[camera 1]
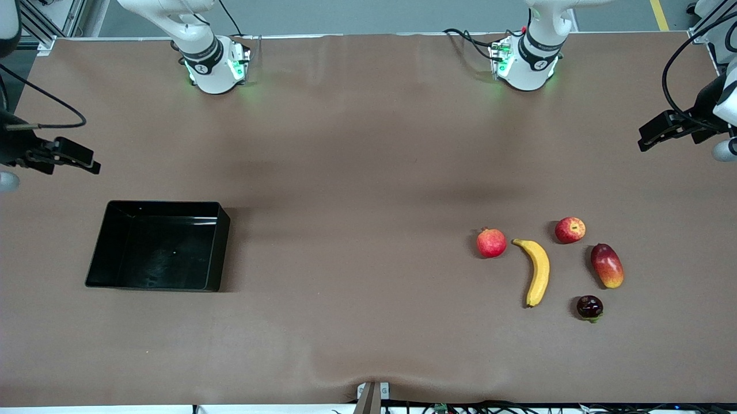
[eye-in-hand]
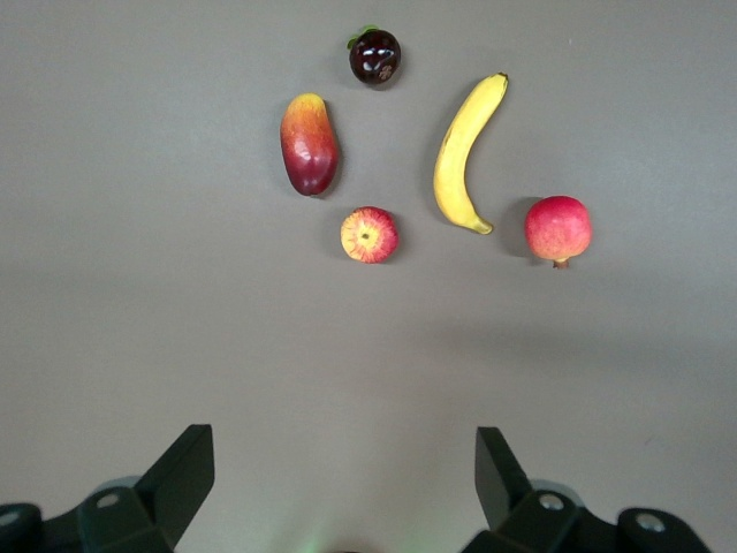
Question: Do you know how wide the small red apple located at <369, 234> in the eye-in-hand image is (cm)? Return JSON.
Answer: {"value_cm": 6.9}

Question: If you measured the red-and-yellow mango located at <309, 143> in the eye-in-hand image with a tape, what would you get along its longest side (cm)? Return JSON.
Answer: {"value_cm": 11.6}

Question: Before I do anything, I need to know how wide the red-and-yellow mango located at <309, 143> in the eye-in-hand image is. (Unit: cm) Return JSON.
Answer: {"value_cm": 6.7}

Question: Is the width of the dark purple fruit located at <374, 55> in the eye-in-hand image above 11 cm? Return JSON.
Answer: {"value": false}

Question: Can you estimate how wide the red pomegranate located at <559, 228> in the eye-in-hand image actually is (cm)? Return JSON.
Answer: {"value_cm": 7.9}

